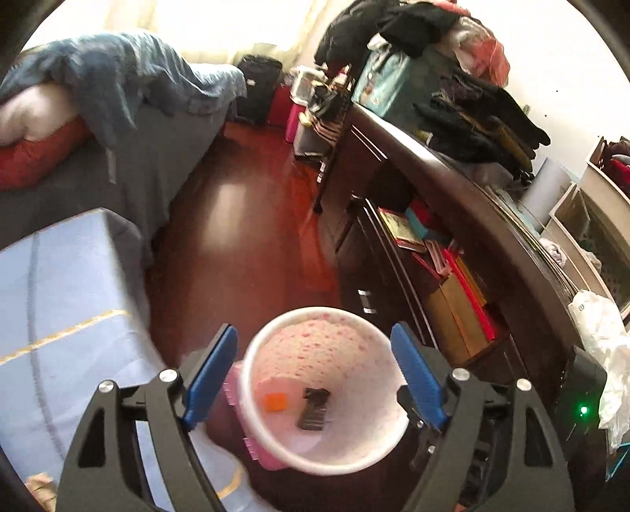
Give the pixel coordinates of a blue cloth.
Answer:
(59, 299)

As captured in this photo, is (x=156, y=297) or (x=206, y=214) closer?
(x=156, y=297)

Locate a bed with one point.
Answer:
(117, 117)

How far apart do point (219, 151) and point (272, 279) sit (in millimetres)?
1138

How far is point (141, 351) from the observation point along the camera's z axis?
0.455 feet

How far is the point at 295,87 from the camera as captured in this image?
67.94 inches

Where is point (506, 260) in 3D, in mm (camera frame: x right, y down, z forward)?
(312, -2, 306)

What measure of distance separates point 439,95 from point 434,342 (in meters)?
0.630

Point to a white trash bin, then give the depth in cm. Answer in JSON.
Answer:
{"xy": [252, 378], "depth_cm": 23.2}

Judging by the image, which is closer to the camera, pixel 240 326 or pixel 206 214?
pixel 240 326

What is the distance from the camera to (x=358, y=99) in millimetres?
924

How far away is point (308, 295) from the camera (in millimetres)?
914

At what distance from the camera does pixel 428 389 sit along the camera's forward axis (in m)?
0.071

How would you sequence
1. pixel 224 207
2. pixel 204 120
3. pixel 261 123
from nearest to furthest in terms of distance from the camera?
pixel 204 120 < pixel 224 207 < pixel 261 123

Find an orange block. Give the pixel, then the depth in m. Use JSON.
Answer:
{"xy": [275, 402], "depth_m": 0.407}

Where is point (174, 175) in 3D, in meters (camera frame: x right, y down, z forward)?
(-0.502, -0.304, 0.714)

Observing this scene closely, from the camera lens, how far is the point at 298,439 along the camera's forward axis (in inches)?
14.58

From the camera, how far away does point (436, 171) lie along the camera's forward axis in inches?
18.92

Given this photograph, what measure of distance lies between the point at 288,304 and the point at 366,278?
301mm

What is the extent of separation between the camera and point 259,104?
198.6 cm

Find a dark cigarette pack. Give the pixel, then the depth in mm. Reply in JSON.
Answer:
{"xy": [314, 409], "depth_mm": 422}

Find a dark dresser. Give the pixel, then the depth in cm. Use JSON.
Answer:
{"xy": [482, 230], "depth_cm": 36.0}

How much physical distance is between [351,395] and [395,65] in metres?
0.970
